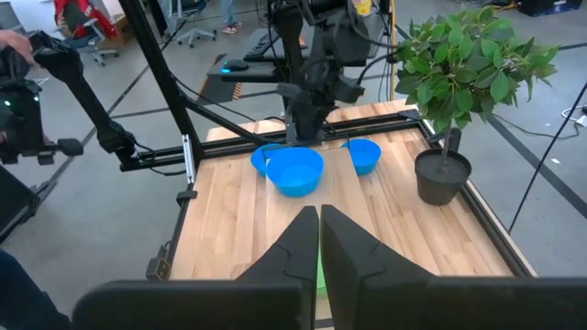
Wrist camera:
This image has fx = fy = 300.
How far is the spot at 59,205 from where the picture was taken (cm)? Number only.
221.8
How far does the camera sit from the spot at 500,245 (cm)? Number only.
61.1
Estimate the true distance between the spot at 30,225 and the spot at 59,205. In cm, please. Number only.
20.2
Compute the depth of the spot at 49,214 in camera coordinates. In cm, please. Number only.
215.7
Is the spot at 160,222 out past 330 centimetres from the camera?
no
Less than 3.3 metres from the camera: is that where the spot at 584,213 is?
yes
